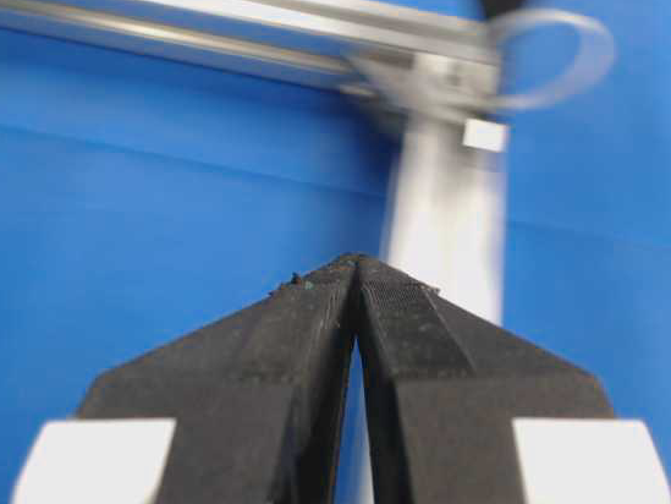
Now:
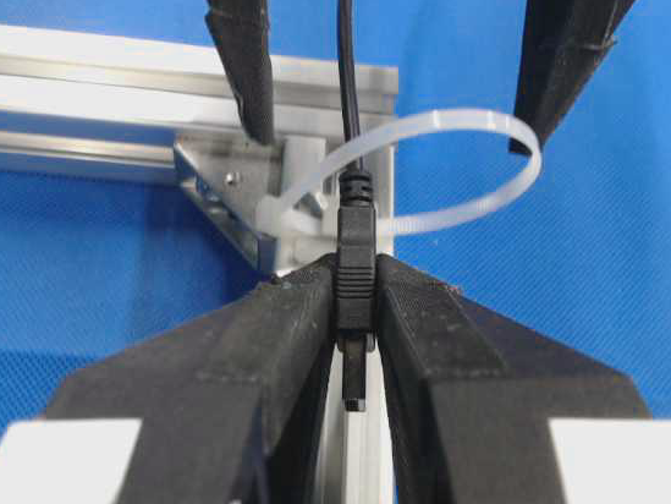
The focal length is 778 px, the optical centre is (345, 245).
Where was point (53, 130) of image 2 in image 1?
[269, 41]
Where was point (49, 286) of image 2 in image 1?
[258, 137]
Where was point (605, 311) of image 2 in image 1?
[619, 195]
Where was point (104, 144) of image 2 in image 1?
[298, 55]
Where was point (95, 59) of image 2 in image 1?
[300, 0]
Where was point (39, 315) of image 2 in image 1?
[253, 151]
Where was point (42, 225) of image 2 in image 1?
[251, 105]
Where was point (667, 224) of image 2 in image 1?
[664, 153]
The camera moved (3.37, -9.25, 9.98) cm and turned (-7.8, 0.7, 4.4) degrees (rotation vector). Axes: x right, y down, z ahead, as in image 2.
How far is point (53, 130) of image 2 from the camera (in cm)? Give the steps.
Match in image 1: (269, 41)
Lens distortion: small
Without the rotation = (269, 41) rotated by (7.8, -0.7, -4.4) degrees = (235, -70)
Parallax in y = -70 - 130 = -200 px
Pixels from centre = -70 - 245 = -315 px
Depth = (focal length * move down - pixels from centre * move ahead) / parallax = (778 * (-9.25) - (-315) * 9.98) / (-200) = (-7196.5 - (-3143.7)) / (-200) = -4052.8 / (-200) = 20.3 cm
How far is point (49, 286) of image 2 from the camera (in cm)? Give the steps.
Match in image 1: (258, 137)
Lens distortion: small
Without the rotation = (258, 137) rotated by (7.8, -0.7, -4.4) degrees = (233, 34)
Parallax in y = 34 - 286 = -252 px
Pixels from centre = 34 - 245 = -211 px
Depth = (focal length * move down - pixels from centre * move ahead) / parallax = (778 * (-9.25) - (-211) * 9.98) / (-252) = (-7196.5 - (-2105.78)) / (-252) = -5090.72 / (-252) = 20.2 cm
